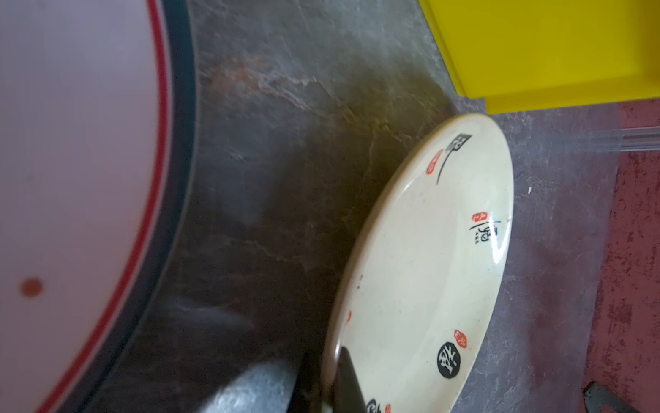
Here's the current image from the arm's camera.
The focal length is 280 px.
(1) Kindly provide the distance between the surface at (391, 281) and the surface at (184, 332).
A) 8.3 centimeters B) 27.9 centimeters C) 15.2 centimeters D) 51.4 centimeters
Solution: A
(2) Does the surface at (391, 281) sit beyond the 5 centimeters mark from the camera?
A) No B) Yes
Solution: B
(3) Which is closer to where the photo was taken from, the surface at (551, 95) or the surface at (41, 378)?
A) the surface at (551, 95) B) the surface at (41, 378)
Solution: B
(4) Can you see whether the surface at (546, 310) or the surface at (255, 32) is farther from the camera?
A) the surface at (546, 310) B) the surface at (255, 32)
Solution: A
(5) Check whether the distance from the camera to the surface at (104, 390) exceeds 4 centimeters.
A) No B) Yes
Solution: B
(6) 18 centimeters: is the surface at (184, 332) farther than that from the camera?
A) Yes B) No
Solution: B
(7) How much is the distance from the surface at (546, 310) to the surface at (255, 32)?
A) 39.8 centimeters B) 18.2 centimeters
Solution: A
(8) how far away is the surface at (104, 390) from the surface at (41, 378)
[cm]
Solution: 2.3 centimeters
